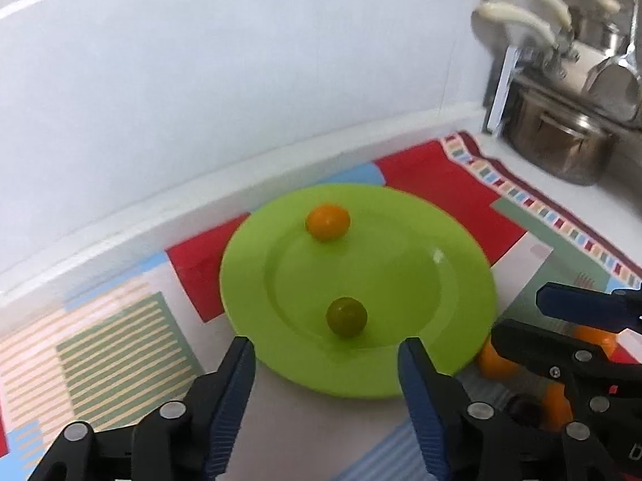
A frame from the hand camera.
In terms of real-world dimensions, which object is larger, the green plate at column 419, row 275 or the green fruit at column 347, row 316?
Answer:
green plate
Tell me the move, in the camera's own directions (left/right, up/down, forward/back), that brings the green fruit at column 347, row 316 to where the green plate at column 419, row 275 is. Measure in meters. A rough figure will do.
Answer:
0.06 to the right / 0.02 up / 0.06 forward
